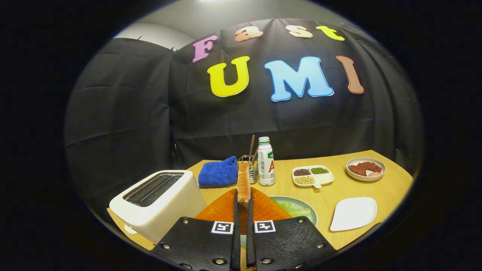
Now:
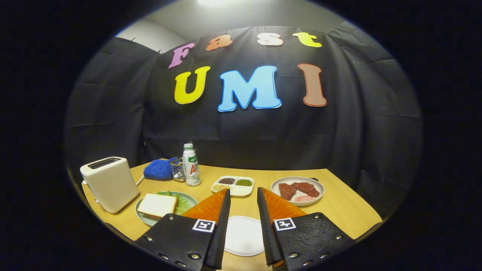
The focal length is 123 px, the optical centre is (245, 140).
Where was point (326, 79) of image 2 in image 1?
[358, 69]
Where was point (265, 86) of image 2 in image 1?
[315, 75]
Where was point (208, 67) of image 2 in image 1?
[247, 57]
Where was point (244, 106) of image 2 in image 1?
[299, 94]
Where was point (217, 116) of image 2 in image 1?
[272, 107]
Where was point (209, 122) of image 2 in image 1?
[263, 113]
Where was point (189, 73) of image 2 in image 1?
[224, 64]
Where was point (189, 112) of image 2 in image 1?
[233, 106]
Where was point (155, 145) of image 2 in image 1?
[193, 146]
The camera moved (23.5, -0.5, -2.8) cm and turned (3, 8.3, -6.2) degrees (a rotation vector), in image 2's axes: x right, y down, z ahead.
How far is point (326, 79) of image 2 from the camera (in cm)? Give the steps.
Same point in image 1: (358, 69)
Lens distortion: too large to triangulate
Estimated depth: about 53.2 cm
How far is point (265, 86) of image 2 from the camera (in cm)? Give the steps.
Same point in image 1: (315, 75)
Lens distortion: too large to triangulate
Estimated depth: about 60.8 cm
